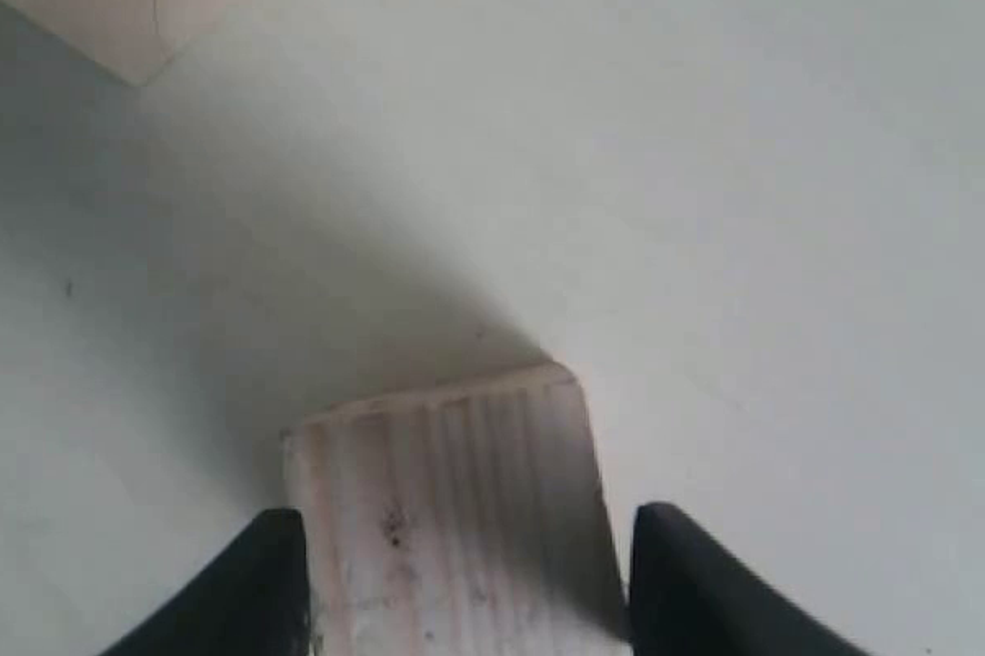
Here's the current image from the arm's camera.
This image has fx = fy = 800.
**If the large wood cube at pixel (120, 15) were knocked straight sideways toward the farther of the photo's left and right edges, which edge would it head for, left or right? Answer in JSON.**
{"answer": "right"}

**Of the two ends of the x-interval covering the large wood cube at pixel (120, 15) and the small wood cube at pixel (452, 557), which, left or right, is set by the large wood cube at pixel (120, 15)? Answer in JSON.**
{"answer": "left"}

